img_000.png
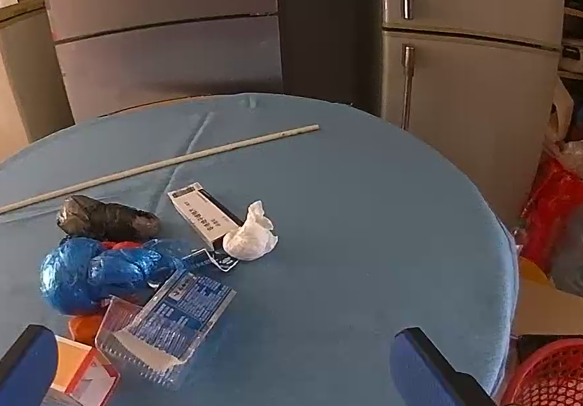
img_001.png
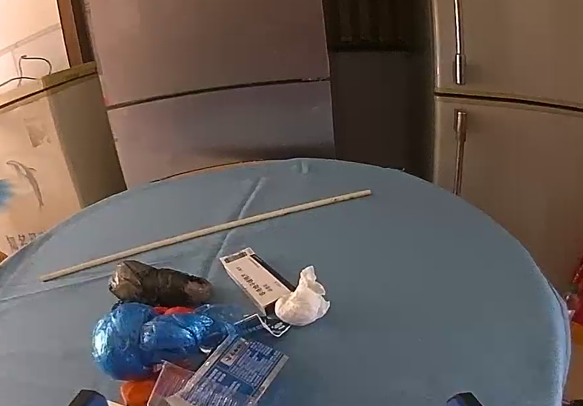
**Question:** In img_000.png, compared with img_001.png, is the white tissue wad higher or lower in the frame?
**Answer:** Higher

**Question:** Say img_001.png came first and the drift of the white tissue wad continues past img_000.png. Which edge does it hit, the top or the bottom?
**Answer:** The top

